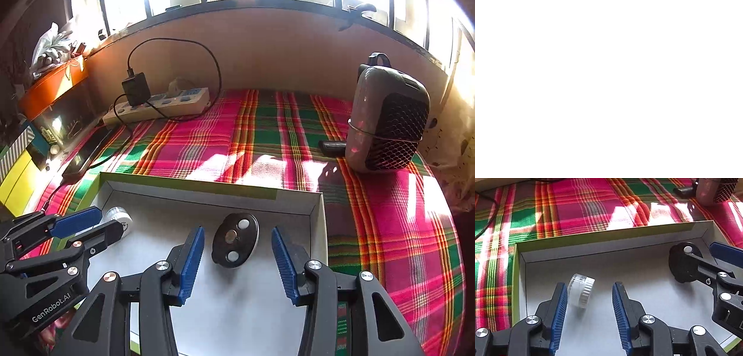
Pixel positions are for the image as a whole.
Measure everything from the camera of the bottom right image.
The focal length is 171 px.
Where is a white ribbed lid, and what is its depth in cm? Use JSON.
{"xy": [581, 290], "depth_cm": 13.0}
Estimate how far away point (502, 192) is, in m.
0.258
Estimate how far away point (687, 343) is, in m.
0.061
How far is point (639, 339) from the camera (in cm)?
6.8
